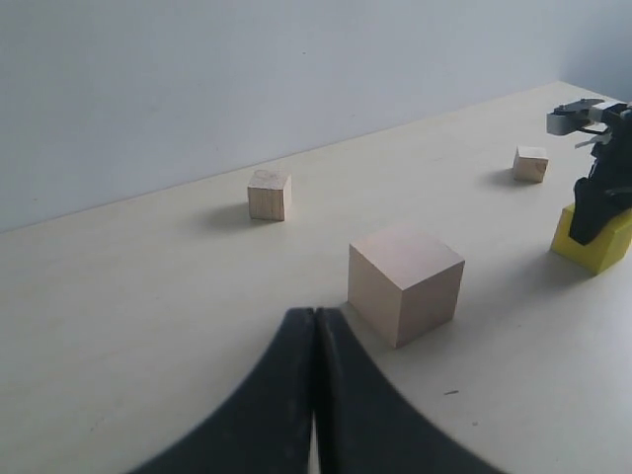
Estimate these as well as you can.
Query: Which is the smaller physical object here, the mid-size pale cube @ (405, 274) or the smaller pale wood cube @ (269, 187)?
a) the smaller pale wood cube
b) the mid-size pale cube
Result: a)
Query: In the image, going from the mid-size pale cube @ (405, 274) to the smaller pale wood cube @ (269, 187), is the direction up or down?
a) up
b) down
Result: a)
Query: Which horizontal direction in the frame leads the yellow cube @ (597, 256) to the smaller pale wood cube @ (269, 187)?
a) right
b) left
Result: b)
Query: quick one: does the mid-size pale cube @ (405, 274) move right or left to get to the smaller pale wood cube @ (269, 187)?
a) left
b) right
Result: a)
